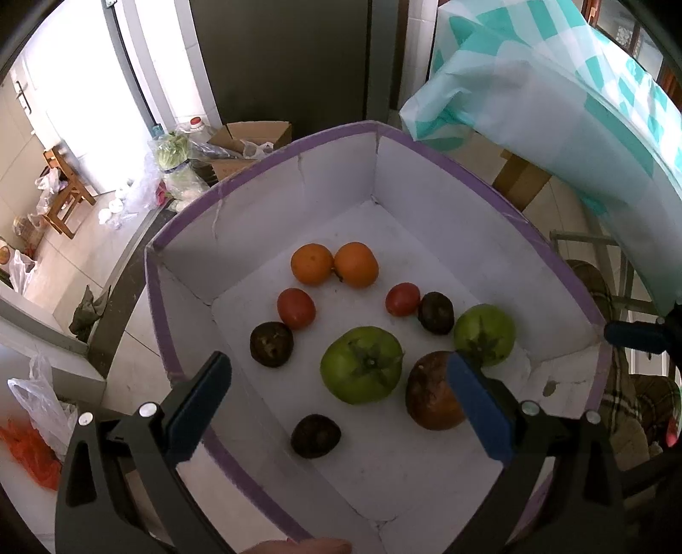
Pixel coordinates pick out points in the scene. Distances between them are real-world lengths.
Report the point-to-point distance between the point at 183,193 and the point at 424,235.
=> 1.017 meters.
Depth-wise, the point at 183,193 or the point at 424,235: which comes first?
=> The point at 424,235.
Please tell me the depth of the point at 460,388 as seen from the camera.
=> 0.091 meters.
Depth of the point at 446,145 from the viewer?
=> 0.198 meters.
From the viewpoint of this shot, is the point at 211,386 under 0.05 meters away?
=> No.
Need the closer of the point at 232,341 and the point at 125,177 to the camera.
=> The point at 232,341.
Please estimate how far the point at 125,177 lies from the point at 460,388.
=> 1.633 meters.
